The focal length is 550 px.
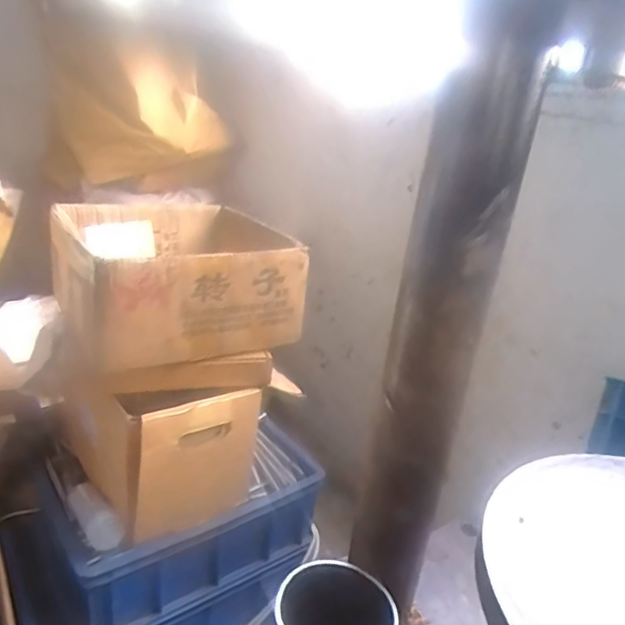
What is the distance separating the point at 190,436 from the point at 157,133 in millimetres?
767

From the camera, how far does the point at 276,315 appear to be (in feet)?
2.385

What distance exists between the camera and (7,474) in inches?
33.02

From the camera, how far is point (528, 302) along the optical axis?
93.2cm

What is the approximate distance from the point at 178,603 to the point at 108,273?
496mm

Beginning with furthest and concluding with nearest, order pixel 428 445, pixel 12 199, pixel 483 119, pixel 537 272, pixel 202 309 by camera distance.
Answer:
pixel 12 199 > pixel 537 272 > pixel 202 309 > pixel 428 445 > pixel 483 119

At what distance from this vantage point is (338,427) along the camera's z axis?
51.08 inches

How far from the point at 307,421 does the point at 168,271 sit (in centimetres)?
77.5

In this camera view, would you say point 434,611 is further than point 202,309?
No

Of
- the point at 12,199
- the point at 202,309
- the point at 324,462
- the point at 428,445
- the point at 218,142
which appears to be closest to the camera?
the point at 428,445

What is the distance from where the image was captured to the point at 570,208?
2.801 ft

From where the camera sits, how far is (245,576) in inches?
33.61

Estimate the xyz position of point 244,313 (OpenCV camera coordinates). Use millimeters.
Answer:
(-85, 1, 688)

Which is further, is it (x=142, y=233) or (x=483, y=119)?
(x=142, y=233)

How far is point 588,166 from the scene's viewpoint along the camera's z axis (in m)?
0.824

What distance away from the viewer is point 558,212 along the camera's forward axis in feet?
2.838

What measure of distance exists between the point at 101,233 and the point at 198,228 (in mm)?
155

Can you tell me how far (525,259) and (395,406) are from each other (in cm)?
61.0

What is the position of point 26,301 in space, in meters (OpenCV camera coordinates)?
(-0.661, -0.025, 1.269)

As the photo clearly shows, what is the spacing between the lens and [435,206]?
36.4 cm

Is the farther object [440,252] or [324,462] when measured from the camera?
[324,462]

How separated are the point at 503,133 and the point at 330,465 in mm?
1090

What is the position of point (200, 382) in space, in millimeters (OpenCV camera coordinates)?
(-141, 88, 689)
